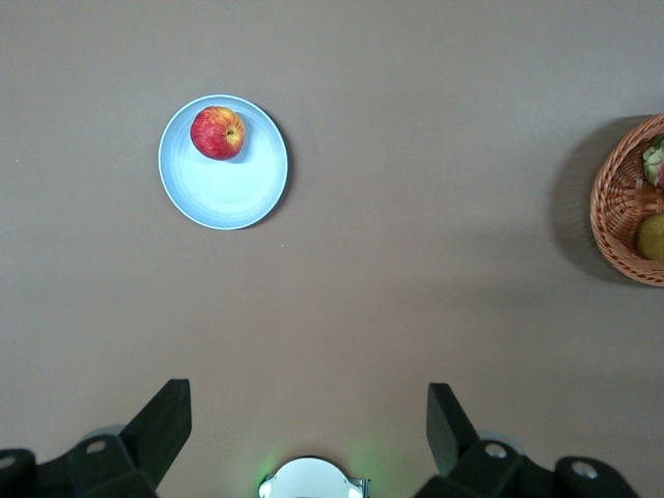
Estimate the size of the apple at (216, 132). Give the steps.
True span ≈ 7.4 cm
Endpoints: (190, 132), (244, 132)
Apparent span = 244 - 190 = 54 px
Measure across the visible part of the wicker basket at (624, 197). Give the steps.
True span ≈ 19.6 cm
Endpoints: (627, 134), (627, 275)
Apparent span = 275 - 134 = 141 px
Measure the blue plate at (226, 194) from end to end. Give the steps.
True span ≈ 19.7 cm
Endpoints: (223, 95), (223, 228)
Apparent span = 228 - 95 = 133 px
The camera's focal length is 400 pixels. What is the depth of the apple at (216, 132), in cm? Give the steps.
Distance = focal length * true span / apparent span = 400 * 7.4 / 54 = 54.8 cm
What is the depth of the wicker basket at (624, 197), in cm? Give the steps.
Distance = focal length * true span / apparent span = 400 * 19.6 / 141 = 55.6 cm
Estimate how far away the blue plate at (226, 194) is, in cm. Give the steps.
Distance = focal length * true span / apparent span = 400 * 19.7 / 133 = 59.2 cm
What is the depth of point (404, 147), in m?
0.604
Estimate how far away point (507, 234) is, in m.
0.618
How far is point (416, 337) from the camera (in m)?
0.658
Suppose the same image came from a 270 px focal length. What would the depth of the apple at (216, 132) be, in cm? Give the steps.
Distance = focal length * true span / apparent span = 270 * 7.4 / 54 = 37.0 cm
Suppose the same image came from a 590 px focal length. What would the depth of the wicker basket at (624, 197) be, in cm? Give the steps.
Distance = focal length * true span / apparent span = 590 * 19.6 / 141 = 82.0 cm
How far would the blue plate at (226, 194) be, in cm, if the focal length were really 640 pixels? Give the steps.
Distance = focal length * true span / apparent span = 640 * 19.7 / 133 = 94.8 cm
